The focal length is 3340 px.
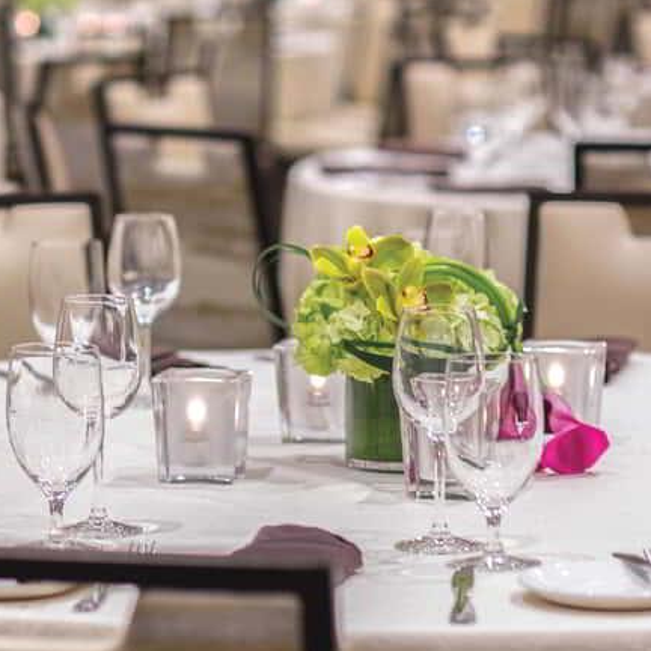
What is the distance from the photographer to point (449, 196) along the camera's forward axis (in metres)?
7.81

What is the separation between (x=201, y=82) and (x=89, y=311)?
6718 millimetres

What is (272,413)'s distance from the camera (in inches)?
176

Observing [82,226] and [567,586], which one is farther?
[82,226]

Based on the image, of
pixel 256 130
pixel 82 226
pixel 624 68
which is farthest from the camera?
pixel 256 130

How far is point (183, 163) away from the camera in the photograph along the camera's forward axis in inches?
320

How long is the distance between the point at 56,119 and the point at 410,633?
26.0 feet

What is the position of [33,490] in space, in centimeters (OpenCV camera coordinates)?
(-33, 19, 383)

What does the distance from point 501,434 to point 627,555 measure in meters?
0.21

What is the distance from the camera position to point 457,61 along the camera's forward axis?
37.5ft

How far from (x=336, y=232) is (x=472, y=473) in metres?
4.72

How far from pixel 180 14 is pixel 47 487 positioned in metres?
14.3

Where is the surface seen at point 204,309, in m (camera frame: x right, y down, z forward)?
(-0.32, -0.04, 8.86)

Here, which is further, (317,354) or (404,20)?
(404,20)

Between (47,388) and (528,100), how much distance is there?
5680mm

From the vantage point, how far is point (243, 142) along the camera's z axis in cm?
797

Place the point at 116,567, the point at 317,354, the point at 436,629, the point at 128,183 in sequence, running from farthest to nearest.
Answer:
the point at 128,183 > the point at 317,354 > the point at 436,629 > the point at 116,567

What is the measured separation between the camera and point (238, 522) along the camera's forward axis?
3618mm

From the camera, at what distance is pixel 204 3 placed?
69.0 ft

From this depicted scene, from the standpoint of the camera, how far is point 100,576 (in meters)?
2.48

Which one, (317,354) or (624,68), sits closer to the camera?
(317,354)

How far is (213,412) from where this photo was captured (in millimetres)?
3895

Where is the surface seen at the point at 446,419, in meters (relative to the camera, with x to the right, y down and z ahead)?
(0.12, 0.09, 3.35)
